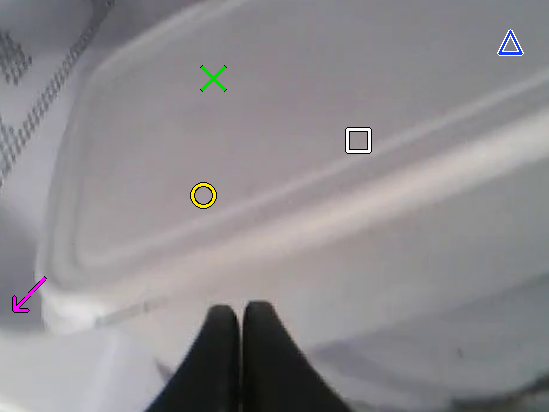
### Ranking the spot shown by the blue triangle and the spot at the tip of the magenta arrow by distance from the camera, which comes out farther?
spot at the tip of the magenta arrow

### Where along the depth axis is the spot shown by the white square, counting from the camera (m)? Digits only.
0.136

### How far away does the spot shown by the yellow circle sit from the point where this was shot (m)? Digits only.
0.149

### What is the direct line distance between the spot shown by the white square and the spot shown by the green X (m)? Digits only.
0.067

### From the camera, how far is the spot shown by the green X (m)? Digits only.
0.184

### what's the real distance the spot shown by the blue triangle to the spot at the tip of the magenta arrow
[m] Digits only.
0.173

